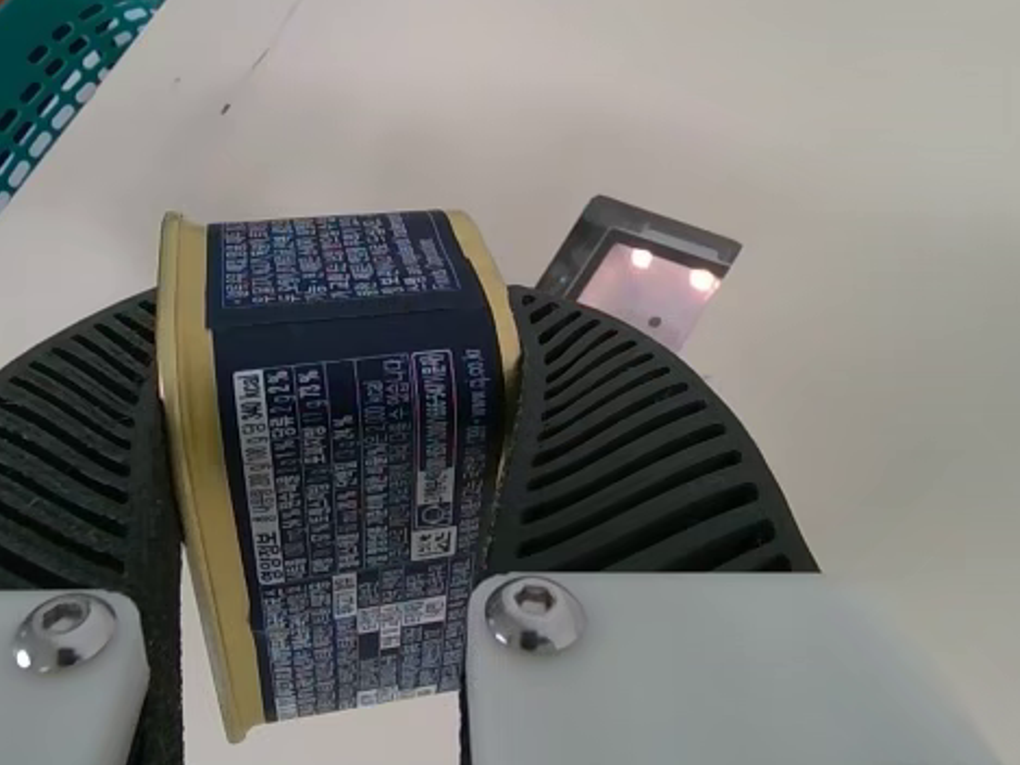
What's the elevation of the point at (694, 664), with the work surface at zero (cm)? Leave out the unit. 20.7
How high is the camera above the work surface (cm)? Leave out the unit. 27.2
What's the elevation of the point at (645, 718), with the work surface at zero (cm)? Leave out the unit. 21.1
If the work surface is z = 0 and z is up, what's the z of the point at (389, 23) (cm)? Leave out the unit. 0.0
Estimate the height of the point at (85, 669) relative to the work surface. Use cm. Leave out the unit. 22.7
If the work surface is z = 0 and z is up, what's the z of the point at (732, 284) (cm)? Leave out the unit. 0.0
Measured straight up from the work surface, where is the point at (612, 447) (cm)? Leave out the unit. 18.5
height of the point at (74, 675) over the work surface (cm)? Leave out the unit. 22.7
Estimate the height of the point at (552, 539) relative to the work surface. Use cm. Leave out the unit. 19.5
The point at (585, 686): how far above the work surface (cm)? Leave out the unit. 21.1
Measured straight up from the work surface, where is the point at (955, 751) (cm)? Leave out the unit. 20.2
